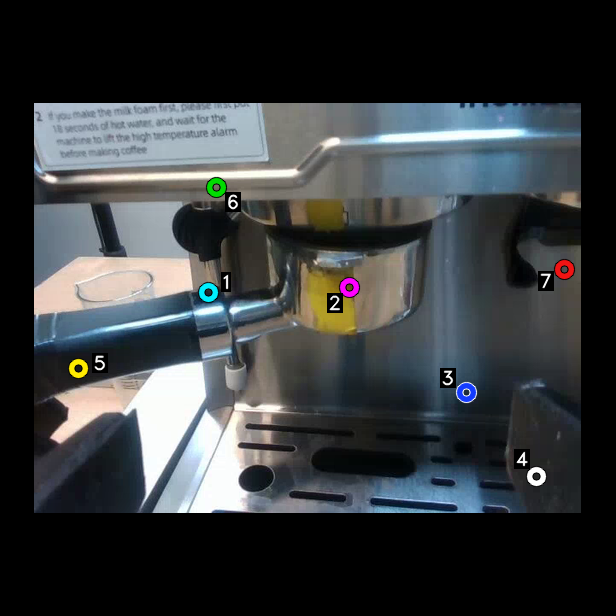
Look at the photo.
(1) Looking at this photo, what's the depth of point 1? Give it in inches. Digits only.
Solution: 8.0
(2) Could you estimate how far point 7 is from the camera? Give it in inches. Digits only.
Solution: 10.5
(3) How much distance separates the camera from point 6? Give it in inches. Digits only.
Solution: 6.0
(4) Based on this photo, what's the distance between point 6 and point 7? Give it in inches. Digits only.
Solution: 7.6
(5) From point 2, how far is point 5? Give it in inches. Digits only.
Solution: 3.8
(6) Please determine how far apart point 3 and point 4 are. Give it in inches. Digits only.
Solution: 8.6
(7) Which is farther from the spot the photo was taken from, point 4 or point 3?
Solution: point 3
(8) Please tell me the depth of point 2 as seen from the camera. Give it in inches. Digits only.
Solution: 7.2
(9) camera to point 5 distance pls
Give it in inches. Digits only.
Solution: 7.1
